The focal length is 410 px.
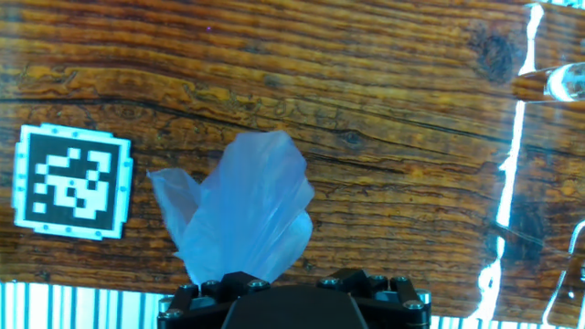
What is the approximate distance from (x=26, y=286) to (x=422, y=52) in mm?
814

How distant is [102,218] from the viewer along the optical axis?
2.375 feet

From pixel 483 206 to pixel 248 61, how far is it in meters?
0.511

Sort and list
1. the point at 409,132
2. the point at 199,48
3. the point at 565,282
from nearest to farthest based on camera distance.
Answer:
1. the point at 199,48
2. the point at 409,132
3. the point at 565,282

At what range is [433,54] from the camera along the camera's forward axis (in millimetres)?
738

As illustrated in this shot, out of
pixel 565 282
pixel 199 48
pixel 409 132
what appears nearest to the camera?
pixel 199 48

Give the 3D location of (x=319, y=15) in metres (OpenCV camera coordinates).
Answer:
(0.041, -0.268, 0.714)

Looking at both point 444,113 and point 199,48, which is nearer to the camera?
point 199,48

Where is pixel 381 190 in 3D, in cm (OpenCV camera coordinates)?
(15.9, 3.7, 76.4)

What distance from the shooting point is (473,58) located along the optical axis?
74.5cm

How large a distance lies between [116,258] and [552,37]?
88.0cm

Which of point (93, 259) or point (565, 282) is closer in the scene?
point (93, 259)

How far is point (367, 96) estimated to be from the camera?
73.9 cm

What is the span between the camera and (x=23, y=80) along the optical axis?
0.687m

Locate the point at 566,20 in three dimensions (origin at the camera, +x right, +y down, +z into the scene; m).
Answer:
(0.492, -0.273, 0.749)

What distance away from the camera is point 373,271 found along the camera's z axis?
0.781m

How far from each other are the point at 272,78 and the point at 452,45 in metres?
0.325

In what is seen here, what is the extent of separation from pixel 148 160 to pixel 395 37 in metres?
0.483

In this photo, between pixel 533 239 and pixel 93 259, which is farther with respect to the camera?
pixel 533 239

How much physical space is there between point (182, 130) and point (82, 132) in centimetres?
16.4

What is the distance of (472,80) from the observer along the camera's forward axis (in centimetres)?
75.0

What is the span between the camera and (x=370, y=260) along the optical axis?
0.780m

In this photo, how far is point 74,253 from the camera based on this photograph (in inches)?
28.68
